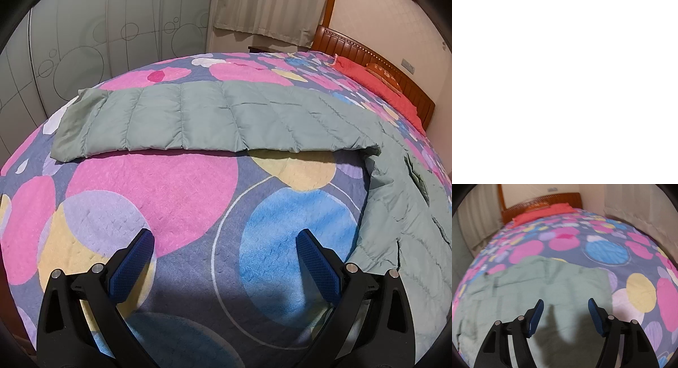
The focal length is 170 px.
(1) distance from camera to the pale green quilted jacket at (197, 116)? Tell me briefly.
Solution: Somewhere near 15.7cm.
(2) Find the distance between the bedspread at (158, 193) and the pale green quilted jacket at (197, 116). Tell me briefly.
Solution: Roughly 8.4cm in a straight line.
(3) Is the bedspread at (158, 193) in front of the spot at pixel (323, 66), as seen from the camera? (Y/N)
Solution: Y
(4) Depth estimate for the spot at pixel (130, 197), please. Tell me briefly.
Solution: 11.1cm or so.
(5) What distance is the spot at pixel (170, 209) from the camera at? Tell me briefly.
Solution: About 11.1cm from the camera.
